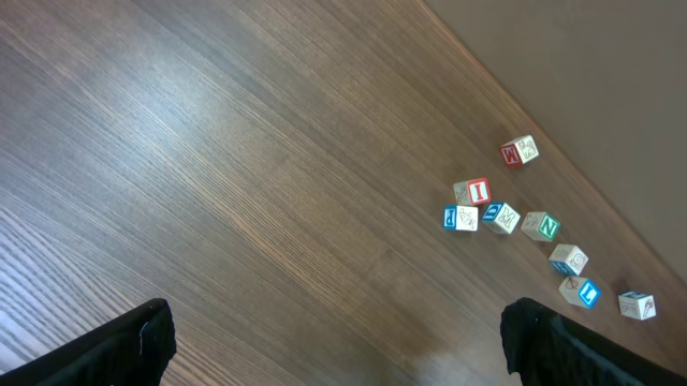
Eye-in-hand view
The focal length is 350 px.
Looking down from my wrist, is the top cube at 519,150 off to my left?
nope

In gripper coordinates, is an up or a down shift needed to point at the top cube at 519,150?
down

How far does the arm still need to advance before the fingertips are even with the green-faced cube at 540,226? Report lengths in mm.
324 mm

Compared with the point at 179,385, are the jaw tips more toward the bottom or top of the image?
top

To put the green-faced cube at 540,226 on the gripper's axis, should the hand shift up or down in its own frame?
down

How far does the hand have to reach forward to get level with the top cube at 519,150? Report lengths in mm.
368 mm

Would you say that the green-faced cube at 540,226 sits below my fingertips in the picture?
nope

